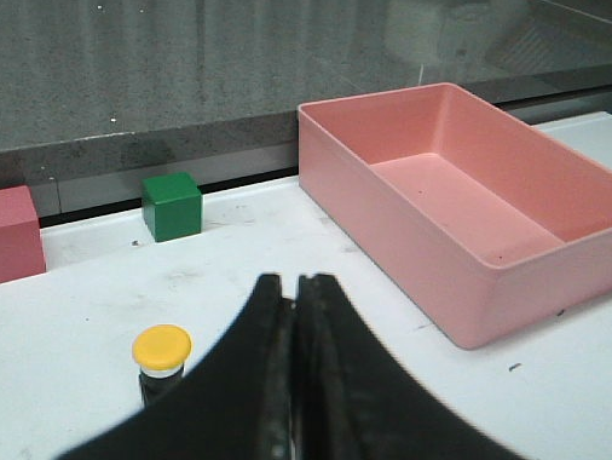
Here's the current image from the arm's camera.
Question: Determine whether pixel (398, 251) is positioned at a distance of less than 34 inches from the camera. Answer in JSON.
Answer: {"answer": true}

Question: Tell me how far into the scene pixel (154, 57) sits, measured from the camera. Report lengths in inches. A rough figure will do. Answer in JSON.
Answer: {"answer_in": 30}

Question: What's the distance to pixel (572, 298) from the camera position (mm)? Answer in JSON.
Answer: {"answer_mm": 566}

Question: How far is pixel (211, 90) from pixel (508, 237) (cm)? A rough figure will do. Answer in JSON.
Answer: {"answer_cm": 38}

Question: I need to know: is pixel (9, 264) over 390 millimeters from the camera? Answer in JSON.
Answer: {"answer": true}

